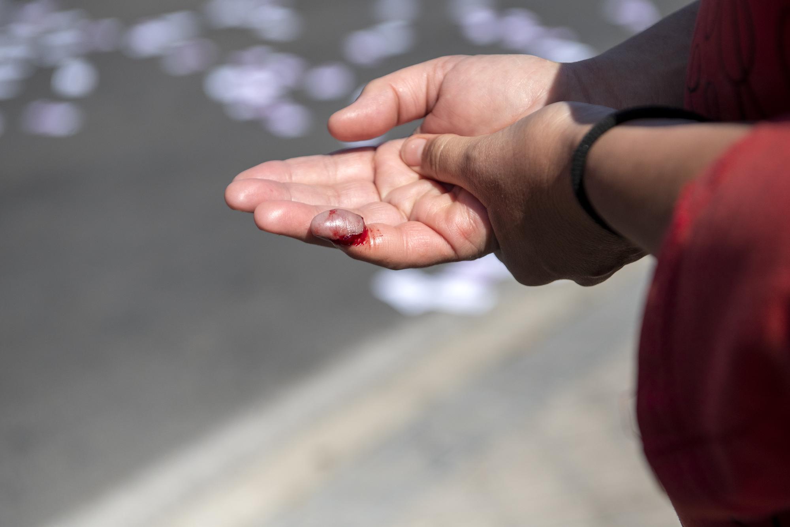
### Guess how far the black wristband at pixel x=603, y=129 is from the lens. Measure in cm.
42.6 cm.

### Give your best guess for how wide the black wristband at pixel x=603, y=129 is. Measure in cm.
5.0 cm.

